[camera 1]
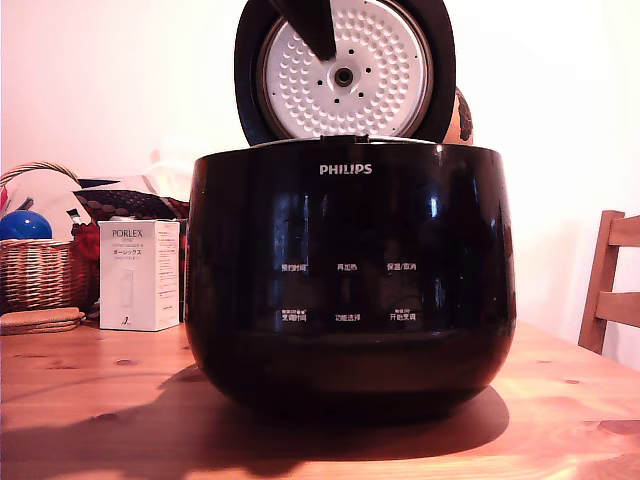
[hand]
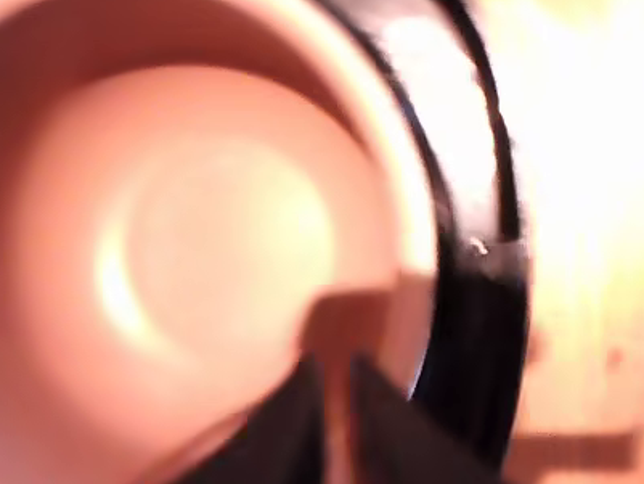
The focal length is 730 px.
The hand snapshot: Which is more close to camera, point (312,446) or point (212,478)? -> Point (212,478).
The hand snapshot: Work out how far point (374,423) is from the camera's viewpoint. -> 10.4 cm.
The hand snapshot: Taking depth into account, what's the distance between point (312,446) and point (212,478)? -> 2.6 cm.
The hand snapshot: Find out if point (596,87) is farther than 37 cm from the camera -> Nope.
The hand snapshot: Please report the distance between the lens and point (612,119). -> 20.8 cm.
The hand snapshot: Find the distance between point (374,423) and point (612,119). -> 14.2 cm.
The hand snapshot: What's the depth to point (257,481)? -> 8.8 cm.
